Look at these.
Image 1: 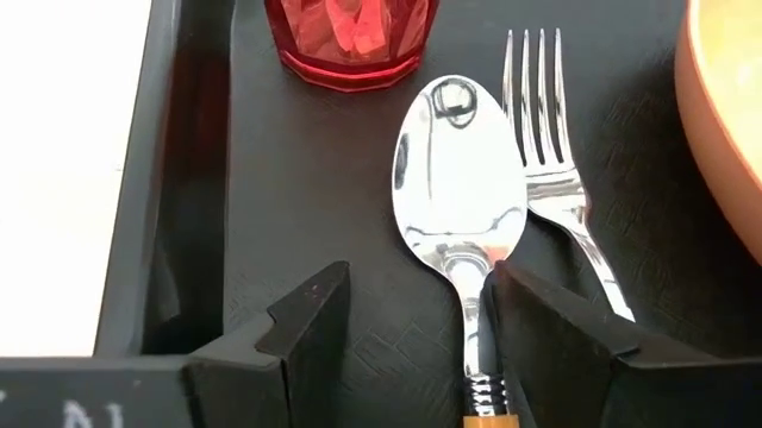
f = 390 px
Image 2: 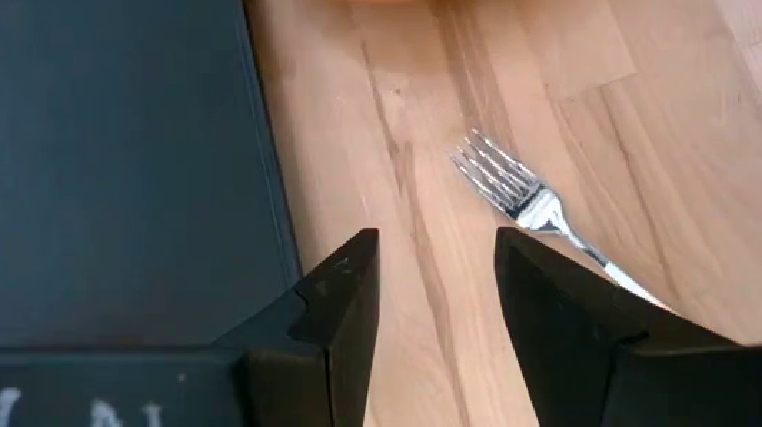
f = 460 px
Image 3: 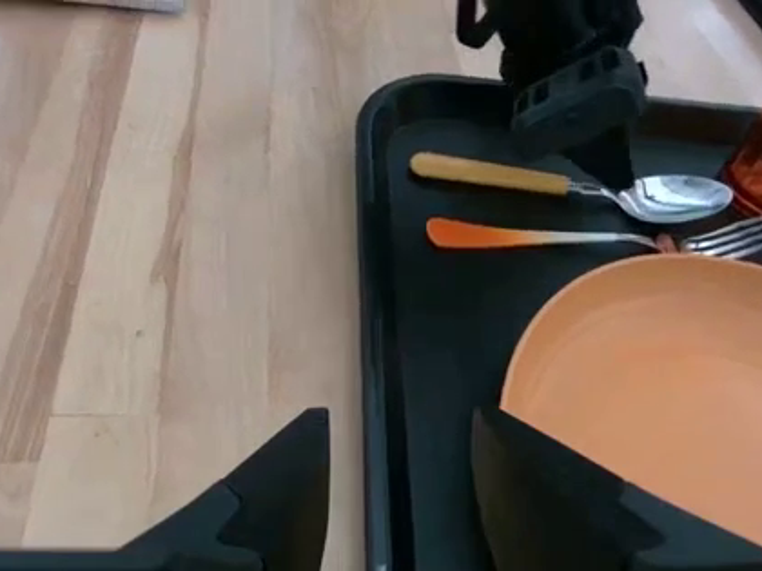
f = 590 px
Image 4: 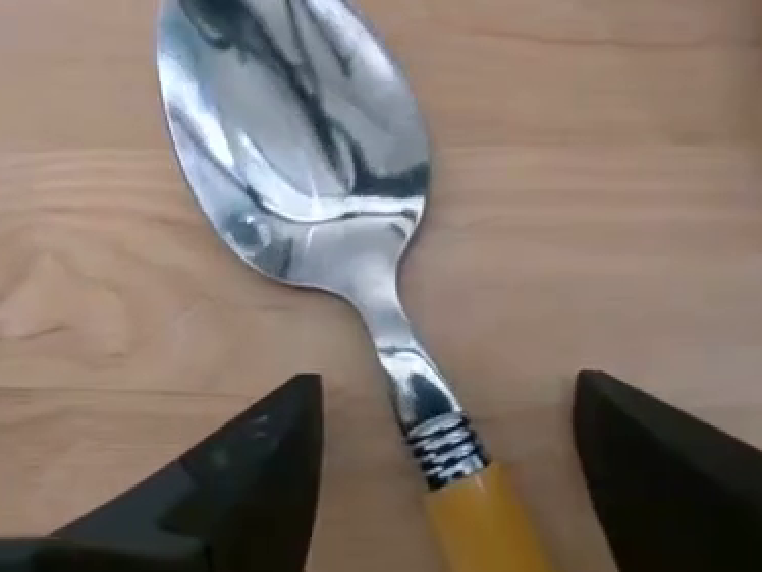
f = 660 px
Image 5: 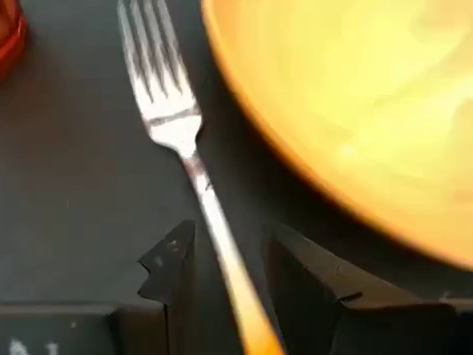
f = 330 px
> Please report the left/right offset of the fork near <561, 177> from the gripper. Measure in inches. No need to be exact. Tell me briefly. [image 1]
About 2 inches right, I think.
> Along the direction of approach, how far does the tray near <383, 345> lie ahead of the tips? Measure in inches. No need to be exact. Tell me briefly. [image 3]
Looks like 7 inches.
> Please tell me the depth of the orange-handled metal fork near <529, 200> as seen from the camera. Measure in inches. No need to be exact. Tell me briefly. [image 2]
10 inches, roughly.
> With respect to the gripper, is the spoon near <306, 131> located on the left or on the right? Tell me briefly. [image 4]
For the spoon near <306, 131>, it's left.
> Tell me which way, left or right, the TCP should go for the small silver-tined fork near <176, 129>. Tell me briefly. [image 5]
The answer is left.
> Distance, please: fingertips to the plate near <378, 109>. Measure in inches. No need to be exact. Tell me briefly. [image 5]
Approximately 4 inches.
